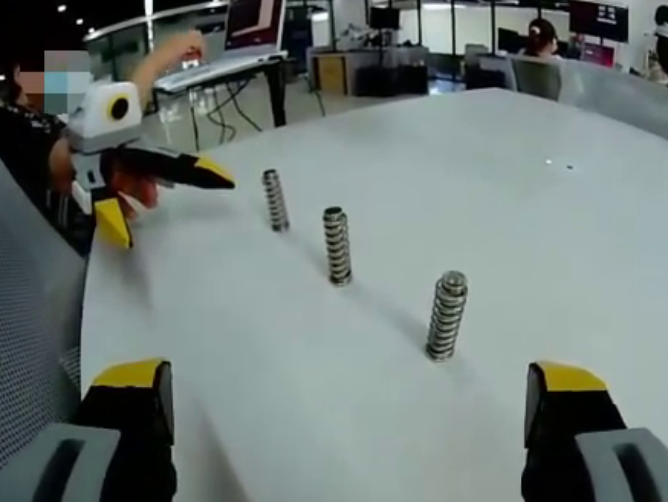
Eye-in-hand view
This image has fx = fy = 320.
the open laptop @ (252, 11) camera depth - 61.0 cm
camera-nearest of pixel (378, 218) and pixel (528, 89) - pixel (378, 218)
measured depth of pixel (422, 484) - 11.5 cm
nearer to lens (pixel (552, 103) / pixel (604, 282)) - pixel (604, 282)
